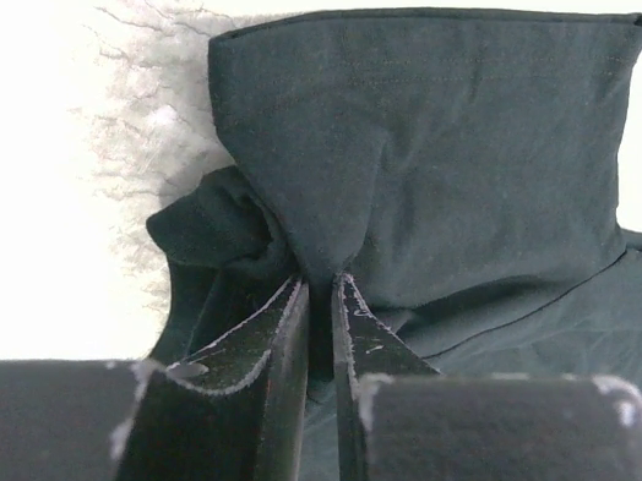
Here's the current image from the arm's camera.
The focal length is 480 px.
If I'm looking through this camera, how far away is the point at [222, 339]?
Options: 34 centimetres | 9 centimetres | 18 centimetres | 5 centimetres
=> 9 centimetres
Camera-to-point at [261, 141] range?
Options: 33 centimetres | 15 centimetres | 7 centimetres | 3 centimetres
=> 15 centimetres
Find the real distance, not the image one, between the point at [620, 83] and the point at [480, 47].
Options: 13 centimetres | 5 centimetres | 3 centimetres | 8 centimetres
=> 8 centimetres
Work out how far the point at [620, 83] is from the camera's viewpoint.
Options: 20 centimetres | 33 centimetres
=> 20 centimetres
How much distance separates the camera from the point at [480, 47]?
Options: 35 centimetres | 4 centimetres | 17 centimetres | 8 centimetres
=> 17 centimetres
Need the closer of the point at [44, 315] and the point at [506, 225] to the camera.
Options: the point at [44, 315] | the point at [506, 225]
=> the point at [44, 315]
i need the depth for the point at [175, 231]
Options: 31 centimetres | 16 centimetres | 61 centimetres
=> 16 centimetres
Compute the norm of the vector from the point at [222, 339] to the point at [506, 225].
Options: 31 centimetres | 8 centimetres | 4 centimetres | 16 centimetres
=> 16 centimetres
